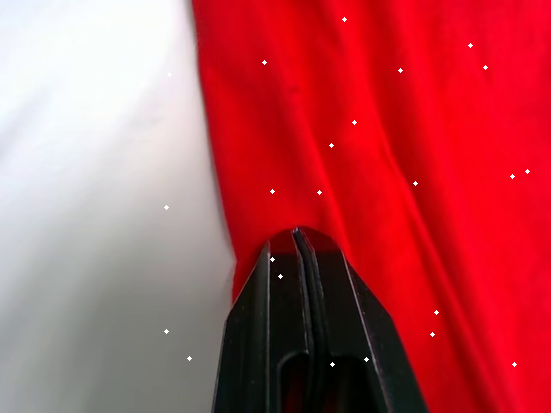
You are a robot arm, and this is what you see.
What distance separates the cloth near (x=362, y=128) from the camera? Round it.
4 in.
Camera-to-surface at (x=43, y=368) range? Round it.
3 in.
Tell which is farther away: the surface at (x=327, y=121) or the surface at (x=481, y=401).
The surface at (x=327, y=121).
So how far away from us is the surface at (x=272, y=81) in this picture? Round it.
4 in.
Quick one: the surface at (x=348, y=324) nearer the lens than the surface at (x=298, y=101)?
Yes.
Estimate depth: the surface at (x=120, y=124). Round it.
4 in.
